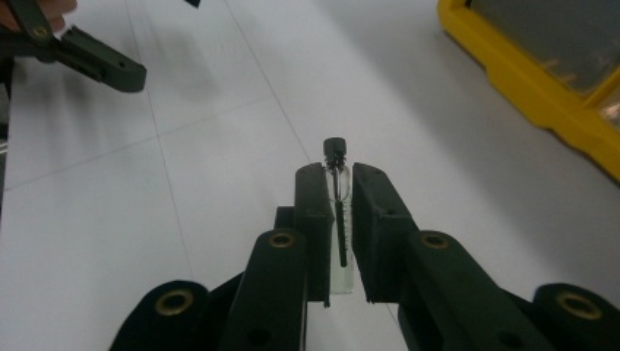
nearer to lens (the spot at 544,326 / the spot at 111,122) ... The spot at 544,326
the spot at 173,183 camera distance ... 21.3 cm
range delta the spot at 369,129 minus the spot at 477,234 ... 4.3 cm
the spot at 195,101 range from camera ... 25.0 cm
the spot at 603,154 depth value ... 18.9 cm
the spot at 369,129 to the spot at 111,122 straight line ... 19.5 cm
